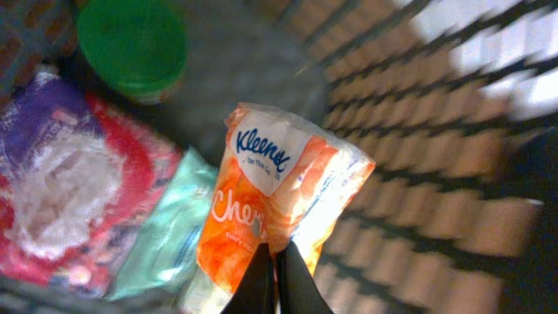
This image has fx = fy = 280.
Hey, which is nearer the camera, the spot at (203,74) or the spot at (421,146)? The spot at (421,146) is closer to the camera.
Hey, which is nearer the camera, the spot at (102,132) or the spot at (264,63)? The spot at (102,132) is closer to the camera.
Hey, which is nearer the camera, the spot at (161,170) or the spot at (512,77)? The spot at (512,77) is closer to the camera.
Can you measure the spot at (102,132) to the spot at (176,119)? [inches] My estimate is 3.1 in.
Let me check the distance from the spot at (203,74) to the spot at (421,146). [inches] 8.2 in or so.
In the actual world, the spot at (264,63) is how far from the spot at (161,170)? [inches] Roughly 6.2 in.
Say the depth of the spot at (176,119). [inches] It's roughly 10.8 in from the lens.
